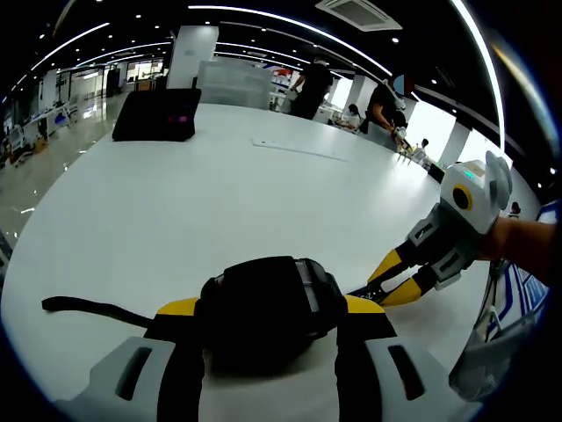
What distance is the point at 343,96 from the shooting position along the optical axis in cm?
529.1

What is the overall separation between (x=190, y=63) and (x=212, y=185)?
4.790m

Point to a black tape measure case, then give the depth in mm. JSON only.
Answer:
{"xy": [268, 303], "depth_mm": 79}

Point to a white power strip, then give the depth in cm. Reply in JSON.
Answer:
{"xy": [291, 146], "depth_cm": 50.9}

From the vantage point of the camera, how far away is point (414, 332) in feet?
0.481

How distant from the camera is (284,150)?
1.525ft

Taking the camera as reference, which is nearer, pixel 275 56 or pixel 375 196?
pixel 375 196

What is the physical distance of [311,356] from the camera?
0.407ft

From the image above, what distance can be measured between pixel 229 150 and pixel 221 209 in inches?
7.97

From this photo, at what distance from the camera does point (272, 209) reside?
0.266 meters

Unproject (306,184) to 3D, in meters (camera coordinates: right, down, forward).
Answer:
(0.060, -0.055, 0.350)

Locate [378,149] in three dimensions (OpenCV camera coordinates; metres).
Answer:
(0.687, -0.425, 1.050)

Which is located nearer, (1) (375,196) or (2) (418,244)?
(2) (418,244)

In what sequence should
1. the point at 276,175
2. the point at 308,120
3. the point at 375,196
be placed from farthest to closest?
1. the point at 308,120
2. the point at 375,196
3. the point at 276,175

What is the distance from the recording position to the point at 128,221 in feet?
0.584

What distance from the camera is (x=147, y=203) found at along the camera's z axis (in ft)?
0.690

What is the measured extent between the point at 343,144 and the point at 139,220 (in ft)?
2.619

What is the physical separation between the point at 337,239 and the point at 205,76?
3.475ft

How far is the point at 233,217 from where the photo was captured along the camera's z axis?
23.3cm
